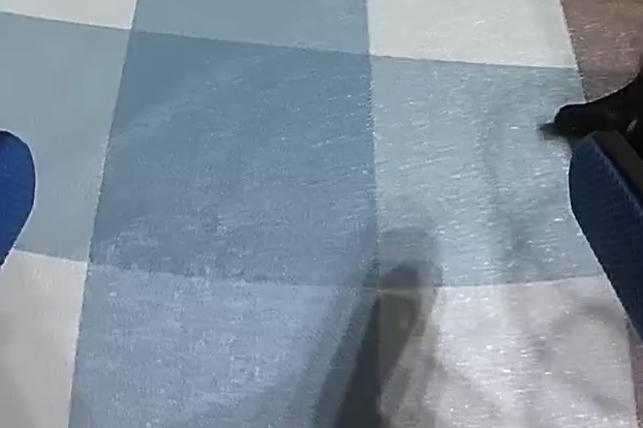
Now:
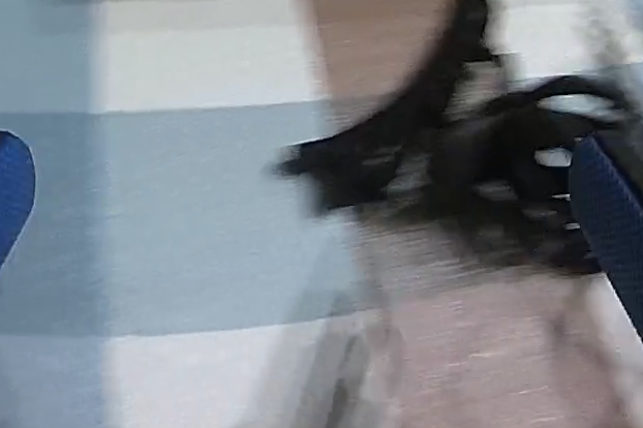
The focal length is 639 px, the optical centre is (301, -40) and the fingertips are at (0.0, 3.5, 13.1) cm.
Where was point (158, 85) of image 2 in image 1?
[421, 34]
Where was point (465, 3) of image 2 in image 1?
out of view
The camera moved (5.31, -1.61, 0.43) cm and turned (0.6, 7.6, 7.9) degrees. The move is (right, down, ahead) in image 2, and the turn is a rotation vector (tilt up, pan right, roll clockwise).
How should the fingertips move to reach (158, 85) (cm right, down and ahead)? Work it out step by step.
Match in image 1: (421, 34)
Lens distortion: small
With the camera's turn undone = (421, 34) rotated by (-0.6, -7.6, -7.9) degrees = (345, 28)
Parallax in x = 345 - 158 = 187 px
Pixels from centre = 345 - 301 = 44 px
Depth = (focal length * move right - pixels from centre * move ahead) / parallax = (639 * 5.31 - 44 * 0.43) / 187 = (3393.09 - 18.92) / 187 = 3374.17 / 187 = 18.0 cm
Right of the camera ~ -4.2 cm
Down from the camera ~ 3.6 cm
Offset = (right, down, depth) - fingertips = (-4.2, 3.6, 18.0) - (0.0, 3.5, 13.1) = (-4.2, 0.1, 4.9) cm
Would the fingertips close on that exact spot? no
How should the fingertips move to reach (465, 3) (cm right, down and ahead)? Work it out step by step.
Match in image 1: out of view, so can't triangulate
Depth ~ 20.3 cm
Right of the camera = (x - centre x) * depth / focal length = (465 - 301) * 20.3 / 639 = 5.2 cm
Down from the camera = (y - centre y) * depth / focal length = (3 - (-40)) * 20.3 / 639 = 1.4 cm
Offset = (right, down, depth) - fingertips = (5.2, 1.4, 20.3) - (0.0, 3.5, 13.1) = (5.2, -2.1, 7.2) cm
Would the fingertips close on that exact spot? no
